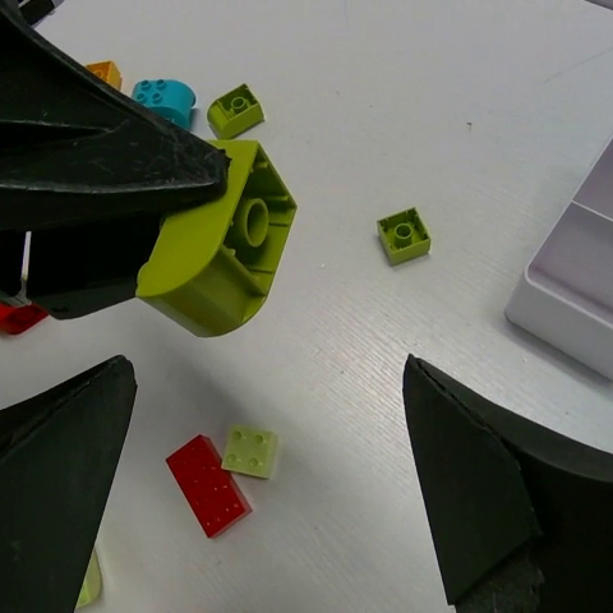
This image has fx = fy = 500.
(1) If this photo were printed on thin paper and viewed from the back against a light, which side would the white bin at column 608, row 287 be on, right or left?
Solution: left
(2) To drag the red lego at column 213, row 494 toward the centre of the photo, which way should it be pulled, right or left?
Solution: right
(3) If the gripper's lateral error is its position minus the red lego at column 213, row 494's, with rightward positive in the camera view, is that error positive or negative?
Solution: positive
